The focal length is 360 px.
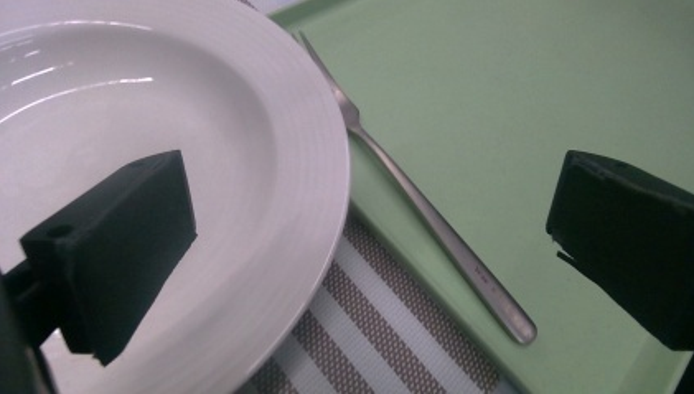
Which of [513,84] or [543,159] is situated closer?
[543,159]

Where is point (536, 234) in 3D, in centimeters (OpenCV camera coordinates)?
(9.8, 2.0, 18.3)

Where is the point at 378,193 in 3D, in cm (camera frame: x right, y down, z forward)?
(1.6, -0.2, 18.2)

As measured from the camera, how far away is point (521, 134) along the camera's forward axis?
0.689 feet

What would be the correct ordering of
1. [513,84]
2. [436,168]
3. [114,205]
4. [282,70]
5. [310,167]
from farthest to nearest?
[513,84] → [436,168] → [282,70] → [310,167] → [114,205]

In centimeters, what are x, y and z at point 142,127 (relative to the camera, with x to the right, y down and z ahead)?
(-10.0, -3.4, 17.4)

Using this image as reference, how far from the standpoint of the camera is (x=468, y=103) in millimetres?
215

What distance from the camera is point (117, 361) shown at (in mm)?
120

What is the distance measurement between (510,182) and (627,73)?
143 millimetres

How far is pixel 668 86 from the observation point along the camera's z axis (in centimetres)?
24.9

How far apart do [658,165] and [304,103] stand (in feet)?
0.707

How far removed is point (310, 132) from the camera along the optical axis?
0.157 metres

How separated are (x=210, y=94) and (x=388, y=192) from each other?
0.102m

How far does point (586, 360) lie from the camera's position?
0.159 meters

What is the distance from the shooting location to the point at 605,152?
21.3 centimetres

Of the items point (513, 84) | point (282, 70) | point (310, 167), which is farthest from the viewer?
point (513, 84)

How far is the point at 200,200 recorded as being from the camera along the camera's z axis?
0.162 metres

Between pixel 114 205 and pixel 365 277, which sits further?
pixel 365 277

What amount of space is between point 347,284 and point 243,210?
0.057m

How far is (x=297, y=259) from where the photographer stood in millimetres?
130

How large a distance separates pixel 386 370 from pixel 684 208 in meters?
0.119

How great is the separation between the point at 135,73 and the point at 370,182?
13.2cm

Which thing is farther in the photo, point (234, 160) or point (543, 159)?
point (543, 159)
